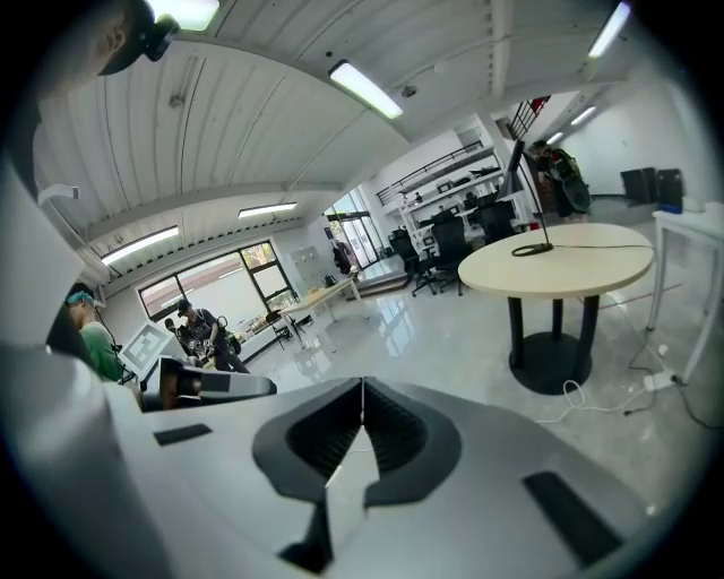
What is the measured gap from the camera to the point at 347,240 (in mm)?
5423

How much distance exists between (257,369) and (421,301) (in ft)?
10.52

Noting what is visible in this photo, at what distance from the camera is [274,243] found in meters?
4.26

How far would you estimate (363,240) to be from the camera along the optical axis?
18.832 ft

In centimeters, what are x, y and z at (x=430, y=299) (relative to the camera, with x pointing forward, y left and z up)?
(249.3, -99.3, -6.9)

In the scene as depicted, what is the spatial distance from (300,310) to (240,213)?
6.223ft

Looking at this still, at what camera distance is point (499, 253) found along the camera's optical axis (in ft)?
2.59

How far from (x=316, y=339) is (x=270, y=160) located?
9.852 feet

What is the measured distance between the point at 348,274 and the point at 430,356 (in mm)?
4488

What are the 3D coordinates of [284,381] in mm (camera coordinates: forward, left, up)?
(2002, 1077, -1163)

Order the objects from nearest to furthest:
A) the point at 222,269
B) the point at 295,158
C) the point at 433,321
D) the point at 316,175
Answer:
the point at 433,321 < the point at 295,158 < the point at 316,175 < the point at 222,269

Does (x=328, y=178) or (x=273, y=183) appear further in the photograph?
(x=328, y=178)

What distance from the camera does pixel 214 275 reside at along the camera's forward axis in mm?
3270

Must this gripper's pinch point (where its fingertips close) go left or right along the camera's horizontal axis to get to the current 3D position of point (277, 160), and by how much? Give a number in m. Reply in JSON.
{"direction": "left", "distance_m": 1.292}

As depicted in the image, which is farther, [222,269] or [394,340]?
[222,269]

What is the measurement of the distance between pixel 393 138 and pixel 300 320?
462.1 centimetres

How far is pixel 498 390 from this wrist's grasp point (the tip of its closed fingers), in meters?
1.18

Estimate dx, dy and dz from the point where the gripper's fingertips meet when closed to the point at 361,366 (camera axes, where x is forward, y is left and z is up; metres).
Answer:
(1.588, 0.033, -0.703)

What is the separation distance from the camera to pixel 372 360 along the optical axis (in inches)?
67.78

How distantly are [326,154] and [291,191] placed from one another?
93.9cm

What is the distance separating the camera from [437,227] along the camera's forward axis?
2.48m

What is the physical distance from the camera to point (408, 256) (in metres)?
2.88

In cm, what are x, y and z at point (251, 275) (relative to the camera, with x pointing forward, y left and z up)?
(393.5, 295.6, 50.3)

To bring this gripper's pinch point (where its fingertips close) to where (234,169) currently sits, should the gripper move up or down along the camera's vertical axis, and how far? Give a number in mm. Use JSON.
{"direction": "up", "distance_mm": 1744}

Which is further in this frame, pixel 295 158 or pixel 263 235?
pixel 263 235

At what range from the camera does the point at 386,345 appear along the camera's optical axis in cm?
187.7

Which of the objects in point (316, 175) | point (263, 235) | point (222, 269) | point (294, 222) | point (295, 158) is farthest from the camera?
point (294, 222)
